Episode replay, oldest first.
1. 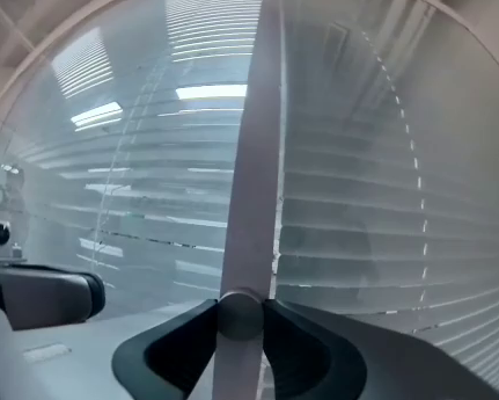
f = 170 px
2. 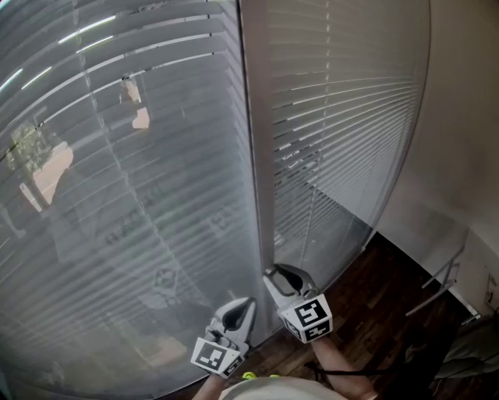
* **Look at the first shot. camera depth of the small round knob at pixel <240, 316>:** 3.5 inches
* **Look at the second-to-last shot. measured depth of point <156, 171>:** 7.2 inches
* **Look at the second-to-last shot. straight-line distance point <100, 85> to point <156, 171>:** 12.1 inches
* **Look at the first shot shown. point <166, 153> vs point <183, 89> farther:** Point <183, 89>
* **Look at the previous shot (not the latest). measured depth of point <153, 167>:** 7.3 inches
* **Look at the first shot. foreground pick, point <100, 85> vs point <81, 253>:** Point <81, 253>
